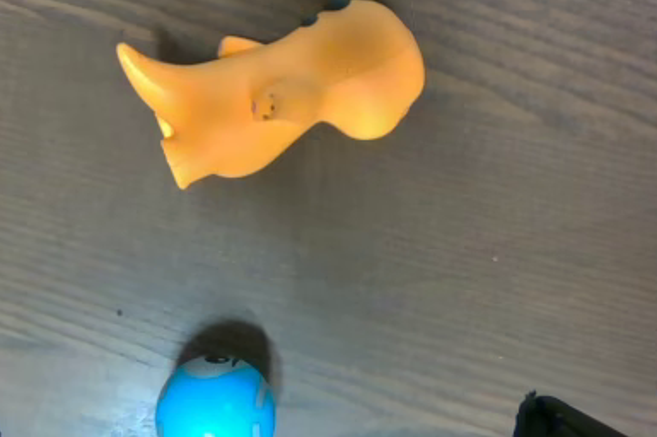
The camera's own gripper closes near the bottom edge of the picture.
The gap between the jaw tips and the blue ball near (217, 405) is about 16.4cm.
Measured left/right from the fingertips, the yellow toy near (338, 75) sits 4.2cm to the right.
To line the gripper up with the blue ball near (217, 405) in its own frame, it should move 1.4cm to the left and 11.1cm down.
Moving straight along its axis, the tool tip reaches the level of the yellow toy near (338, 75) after 19.4cm.
